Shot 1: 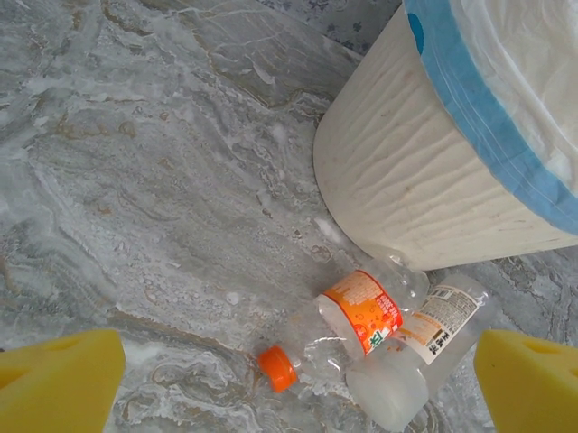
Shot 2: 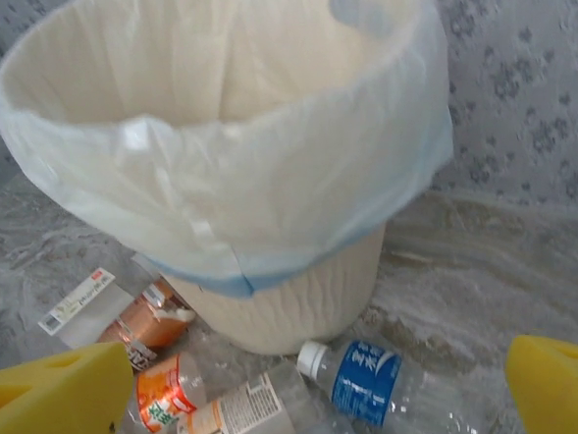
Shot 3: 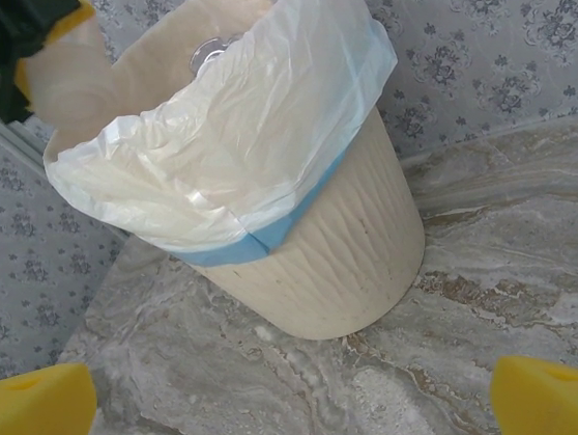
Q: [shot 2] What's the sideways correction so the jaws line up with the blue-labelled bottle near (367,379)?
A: Roughly 0.043 metres right.
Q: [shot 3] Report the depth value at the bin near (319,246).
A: The depth is 0.306 metres.
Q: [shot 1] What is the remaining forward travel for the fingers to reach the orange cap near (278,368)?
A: It's 0.113 metres.
